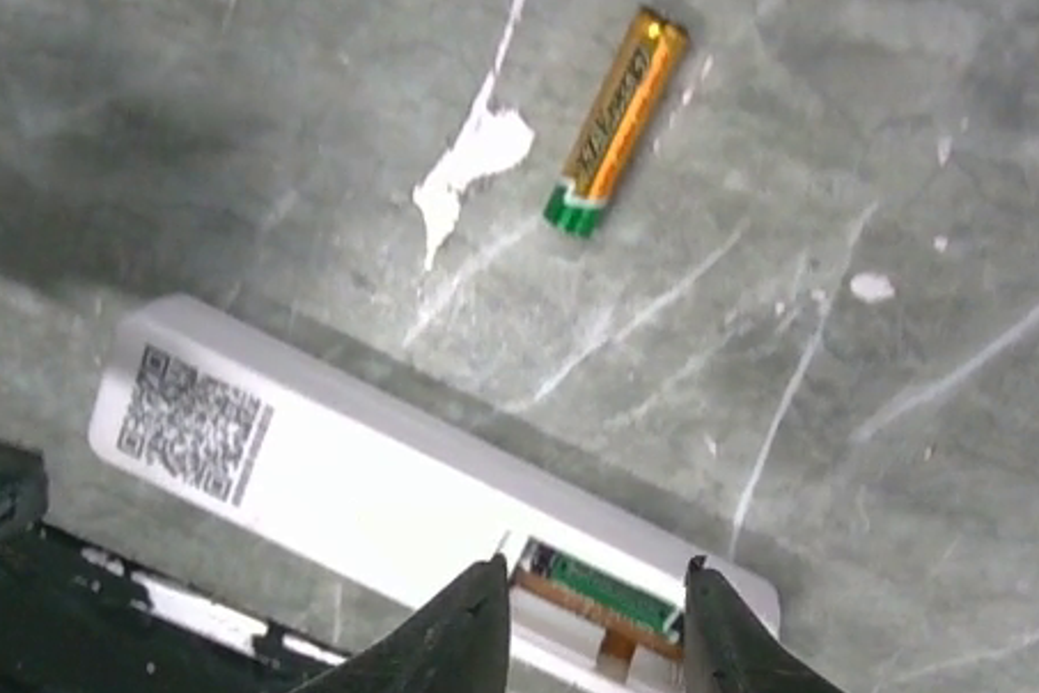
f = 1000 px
Q1. Where is the QR code label vertically in the frame compared to the green-gold battery, up or down?
A: up
B: down
A1. B

Q2. Fingers open to 5 centimetres. Is the QR code label too wide for them?
A: Yes
B: No
A2. B

Q3. To get to the QR code label, must the green-gold battery move right or left in the picture?
A: left
B: right
A3. A

